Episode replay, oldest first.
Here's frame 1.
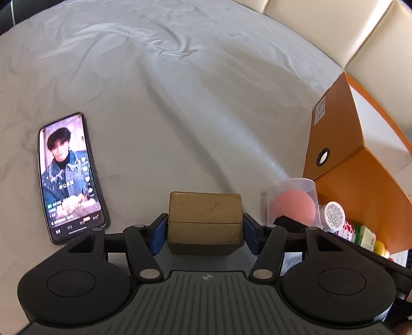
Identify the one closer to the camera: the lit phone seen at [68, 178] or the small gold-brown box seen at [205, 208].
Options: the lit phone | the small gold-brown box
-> the small gold-brown box
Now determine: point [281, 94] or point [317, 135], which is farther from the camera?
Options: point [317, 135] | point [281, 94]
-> point [281, 94]
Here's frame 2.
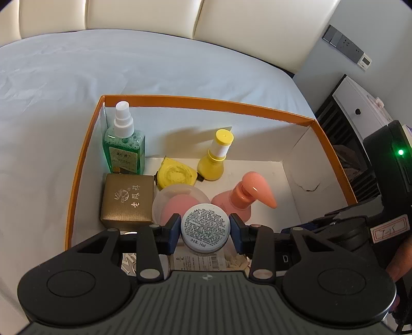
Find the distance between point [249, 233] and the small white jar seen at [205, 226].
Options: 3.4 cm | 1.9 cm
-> 3.4 cm
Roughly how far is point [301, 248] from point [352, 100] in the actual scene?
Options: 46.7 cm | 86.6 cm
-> 86.6 cm
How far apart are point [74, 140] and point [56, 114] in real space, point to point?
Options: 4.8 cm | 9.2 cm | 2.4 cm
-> 9.2 cm
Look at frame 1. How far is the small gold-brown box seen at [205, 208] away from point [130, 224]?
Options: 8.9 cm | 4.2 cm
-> 8.9 cm
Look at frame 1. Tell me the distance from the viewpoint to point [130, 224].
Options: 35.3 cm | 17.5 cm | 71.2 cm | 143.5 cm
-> 17.5 cm
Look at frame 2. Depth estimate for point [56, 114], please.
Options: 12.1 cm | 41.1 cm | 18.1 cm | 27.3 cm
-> 27.3 cm
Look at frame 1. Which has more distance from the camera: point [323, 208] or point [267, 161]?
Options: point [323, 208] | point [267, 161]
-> point [267, 161]
